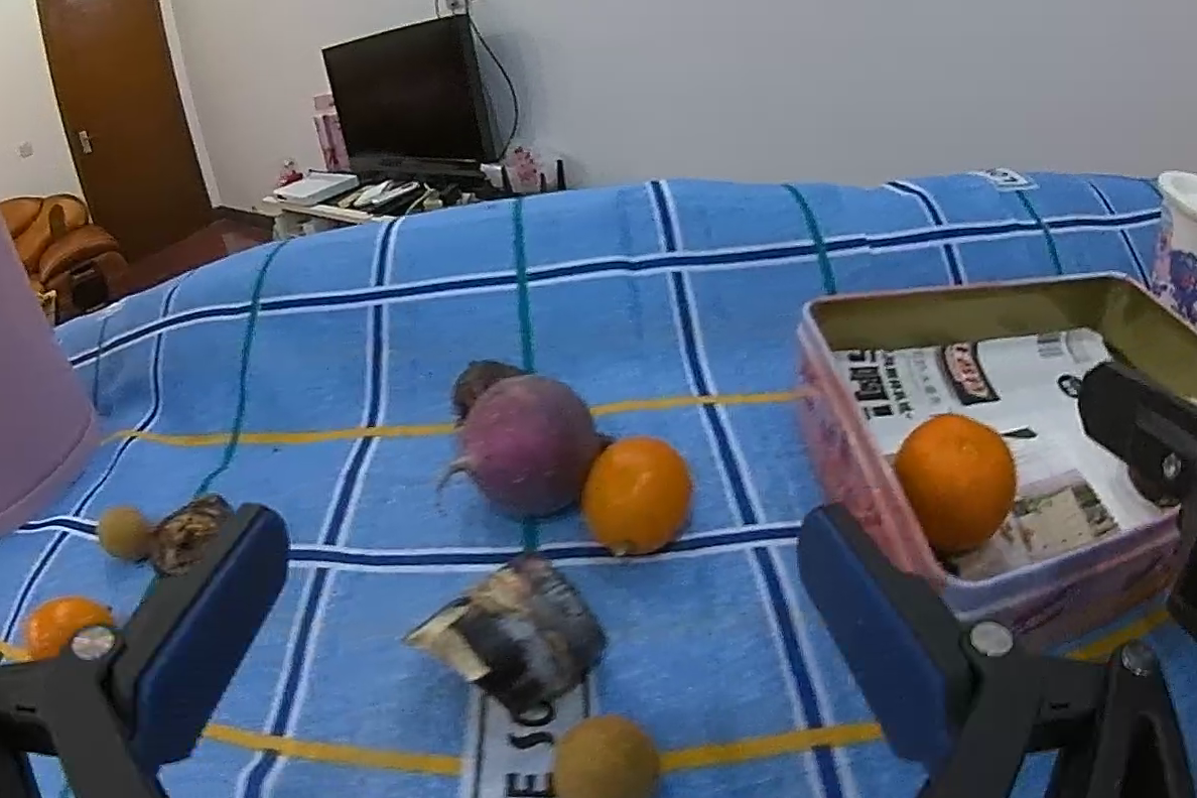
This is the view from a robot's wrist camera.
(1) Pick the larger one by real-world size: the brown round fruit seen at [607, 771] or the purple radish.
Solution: The purple radish
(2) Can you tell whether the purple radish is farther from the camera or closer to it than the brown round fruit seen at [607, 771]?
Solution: Farther
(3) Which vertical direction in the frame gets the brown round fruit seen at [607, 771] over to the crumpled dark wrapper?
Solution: Up
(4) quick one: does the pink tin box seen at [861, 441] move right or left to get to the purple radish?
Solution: Left
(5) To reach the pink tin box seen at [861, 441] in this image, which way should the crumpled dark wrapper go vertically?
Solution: Up
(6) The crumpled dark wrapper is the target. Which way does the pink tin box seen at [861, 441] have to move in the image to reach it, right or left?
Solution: Left
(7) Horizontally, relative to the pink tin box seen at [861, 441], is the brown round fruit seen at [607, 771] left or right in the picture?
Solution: Left
